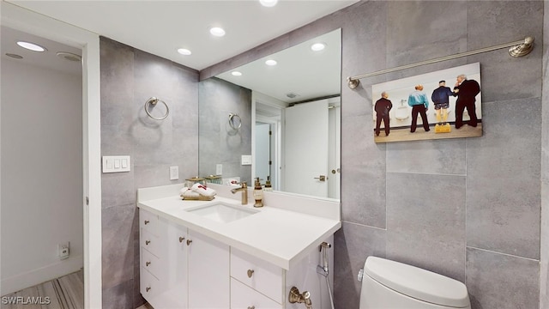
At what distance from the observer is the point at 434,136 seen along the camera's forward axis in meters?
1.03

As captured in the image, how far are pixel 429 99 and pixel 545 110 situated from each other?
372mm

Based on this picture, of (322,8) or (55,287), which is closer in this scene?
(322,8)

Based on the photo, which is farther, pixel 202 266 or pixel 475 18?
pixel 202 266

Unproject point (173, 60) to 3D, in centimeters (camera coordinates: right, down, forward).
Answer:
(-98, -91, 205)

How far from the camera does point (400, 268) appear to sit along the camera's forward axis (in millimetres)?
1054

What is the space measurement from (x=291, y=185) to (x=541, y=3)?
4.87 feet

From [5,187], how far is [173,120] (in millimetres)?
1682

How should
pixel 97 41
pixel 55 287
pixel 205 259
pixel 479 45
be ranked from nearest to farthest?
pixel 479 45, pixel 205 259, pixel 97 41, pixel 55 287

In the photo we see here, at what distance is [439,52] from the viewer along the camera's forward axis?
3.39ft

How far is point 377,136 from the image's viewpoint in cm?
118

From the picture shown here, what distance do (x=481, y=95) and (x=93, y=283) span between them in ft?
8.77

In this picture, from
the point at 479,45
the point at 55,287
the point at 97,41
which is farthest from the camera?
the point at 55,287

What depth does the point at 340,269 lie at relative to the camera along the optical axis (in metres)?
1.32

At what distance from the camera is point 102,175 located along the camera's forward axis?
1.63 m

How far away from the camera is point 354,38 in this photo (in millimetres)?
1283

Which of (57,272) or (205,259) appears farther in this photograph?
(57,272)

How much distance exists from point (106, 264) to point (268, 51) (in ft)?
6.95

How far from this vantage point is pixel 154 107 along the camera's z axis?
6.31 feet

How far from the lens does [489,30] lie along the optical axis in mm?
930

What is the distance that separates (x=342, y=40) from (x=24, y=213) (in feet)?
10.8

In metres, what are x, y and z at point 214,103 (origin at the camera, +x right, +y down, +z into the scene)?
(-0.63, -0.54, 2.22)

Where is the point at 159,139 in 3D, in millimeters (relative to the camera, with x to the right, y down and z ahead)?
(-1066, -139, 1954)
